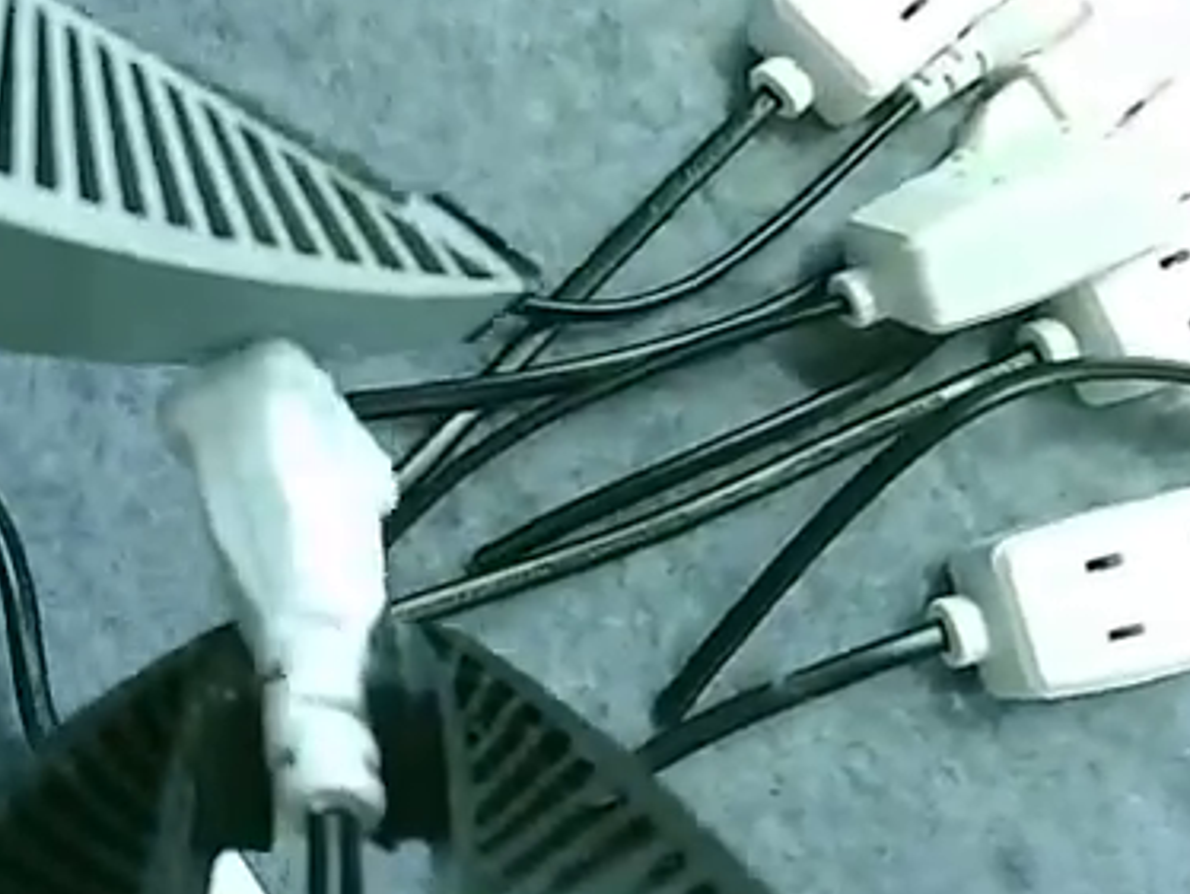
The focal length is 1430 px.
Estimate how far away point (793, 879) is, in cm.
23.8
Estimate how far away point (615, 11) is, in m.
0.269
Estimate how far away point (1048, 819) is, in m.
0.248
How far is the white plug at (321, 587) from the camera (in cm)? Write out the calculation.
True span: about 3.8 cm
Edge pixels: (249, 347), (384, 794)
Apparent span = sqrt((384 - 249)^2 + (794 - 347)^2) = 467 px
Depth = focal length * true span / apparent span = 1430 * 3.8 / 467 = 11.6 cm
